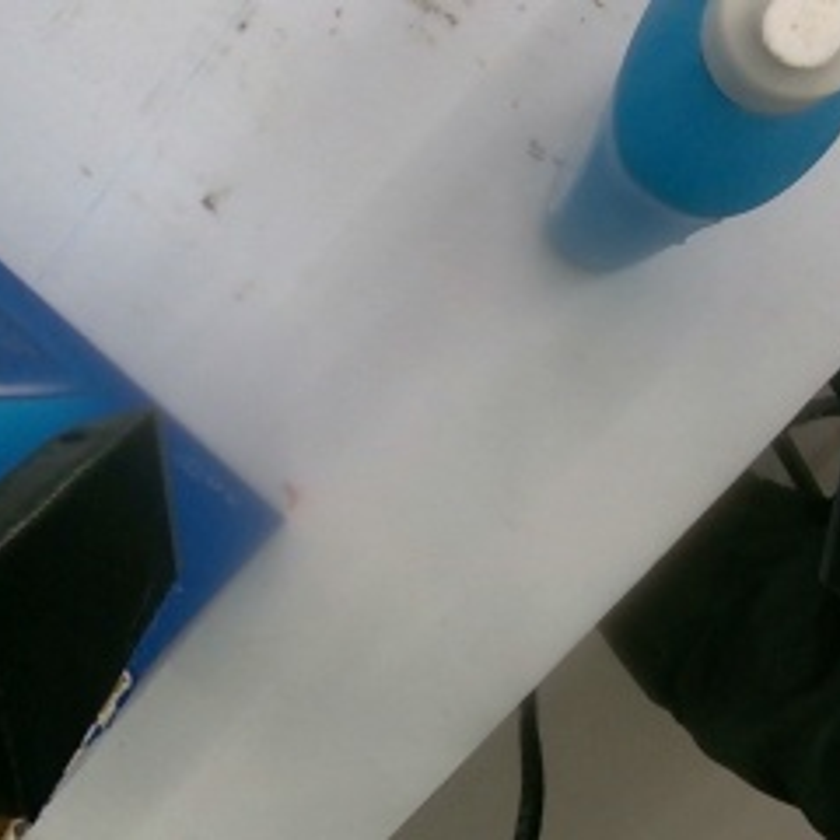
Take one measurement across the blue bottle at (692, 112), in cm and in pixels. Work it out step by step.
True span ≈ 4.6 cm
Edges: (621, 79), (808, 167)
Apparent span = √((808 − 621)² + (167 − 79)²) = 207 px
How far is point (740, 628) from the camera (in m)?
0.457
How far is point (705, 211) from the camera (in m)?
0.179
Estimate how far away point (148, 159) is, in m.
0.335
